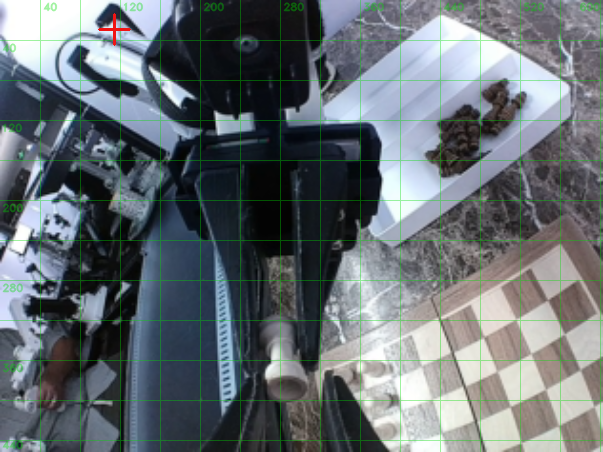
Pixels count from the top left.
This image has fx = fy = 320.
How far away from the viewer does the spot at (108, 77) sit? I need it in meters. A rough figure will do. 0.33 m
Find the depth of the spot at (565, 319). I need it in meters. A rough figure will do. 0.17 m
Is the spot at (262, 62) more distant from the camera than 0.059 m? yes
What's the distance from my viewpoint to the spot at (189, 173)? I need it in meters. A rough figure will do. 0.13 m
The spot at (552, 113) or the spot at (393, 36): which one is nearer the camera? the spot at (552, 113)
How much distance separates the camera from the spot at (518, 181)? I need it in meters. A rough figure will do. 0.26 m
